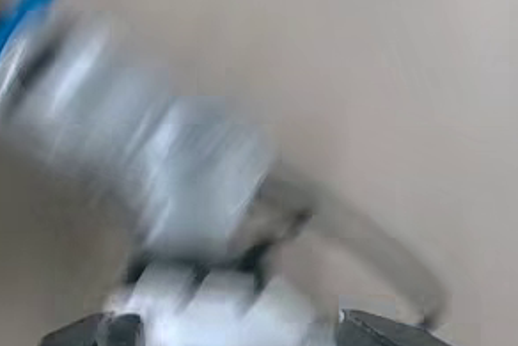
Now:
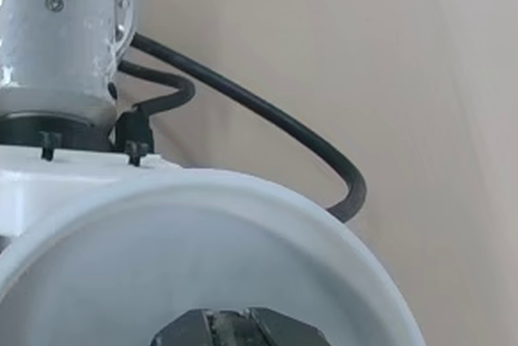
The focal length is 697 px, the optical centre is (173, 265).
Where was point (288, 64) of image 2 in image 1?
[390, 188]
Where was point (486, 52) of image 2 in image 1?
out of view
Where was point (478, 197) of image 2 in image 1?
out of view
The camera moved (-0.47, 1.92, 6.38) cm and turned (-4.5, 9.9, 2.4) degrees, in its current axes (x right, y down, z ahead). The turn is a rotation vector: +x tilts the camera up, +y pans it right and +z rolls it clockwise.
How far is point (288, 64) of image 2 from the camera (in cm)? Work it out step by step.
Match in image 1: (390, 188)
Lens distortion: small
With the camera's turn undone = (390, 188) rotated by (4.5, -9.9, -2.4) degrees = (261, 129)
Shift in y = 129 - 64 = 65 px
Pixels from centre = 129 - 265 = -136 px
Depth = (focal length × move down - pixels from centre × move ahead) / shift = (697 × 1.92 - (-136) × 6.38) / 65 = (1338.24 - (-867.68)) / 65 = 2205.92 / 65 = 33.9 cm
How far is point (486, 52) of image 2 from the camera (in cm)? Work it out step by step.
Match in image 1: out of view, so can't triangulate
Estimated depth ≈ 39.3 cm
